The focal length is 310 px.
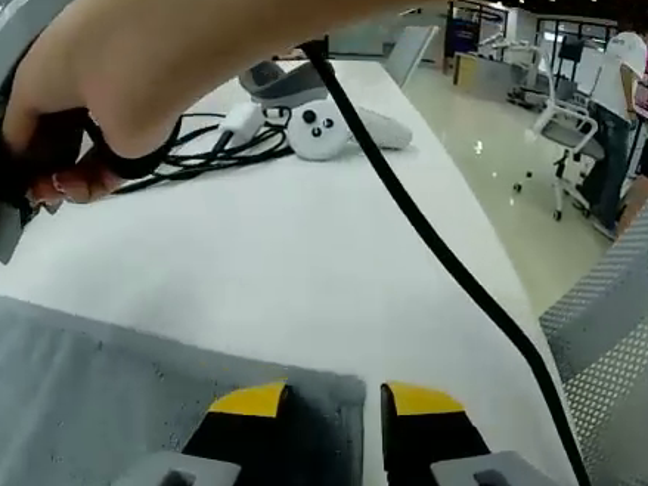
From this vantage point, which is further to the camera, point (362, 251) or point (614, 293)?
point (362, 251)

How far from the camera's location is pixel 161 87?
0.225ft

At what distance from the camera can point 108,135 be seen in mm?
81

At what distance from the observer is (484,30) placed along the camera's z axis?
14.383 feet

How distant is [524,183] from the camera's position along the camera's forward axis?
2122mm

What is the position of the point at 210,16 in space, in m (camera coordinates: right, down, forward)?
(-0.027, -0.051, 0.055)

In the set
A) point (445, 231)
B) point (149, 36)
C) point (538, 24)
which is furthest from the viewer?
point (538, 24)

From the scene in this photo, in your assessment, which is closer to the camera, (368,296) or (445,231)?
(368,296)

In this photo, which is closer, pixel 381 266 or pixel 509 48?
pixel 381 266

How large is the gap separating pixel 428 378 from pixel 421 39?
966 mm

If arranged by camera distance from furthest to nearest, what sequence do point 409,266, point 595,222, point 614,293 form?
1. point 595,222
2. point 409,266
3. point 614,293

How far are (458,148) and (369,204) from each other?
279.0cm

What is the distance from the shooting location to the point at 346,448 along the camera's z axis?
0.106 m

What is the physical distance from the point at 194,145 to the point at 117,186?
275 mm

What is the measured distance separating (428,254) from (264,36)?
0.171m

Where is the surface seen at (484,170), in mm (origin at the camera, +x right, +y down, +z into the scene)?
(1313, -600, 2283)

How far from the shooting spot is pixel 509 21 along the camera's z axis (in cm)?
414.7

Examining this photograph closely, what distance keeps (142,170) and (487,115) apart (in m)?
4.533

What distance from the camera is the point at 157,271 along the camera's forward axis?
0.189 meters

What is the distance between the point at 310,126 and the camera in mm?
308

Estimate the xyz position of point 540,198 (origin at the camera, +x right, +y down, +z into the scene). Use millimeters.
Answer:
(1641, -342, 1948)

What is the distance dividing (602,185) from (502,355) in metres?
2.421

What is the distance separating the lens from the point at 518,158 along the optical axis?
8.270ft
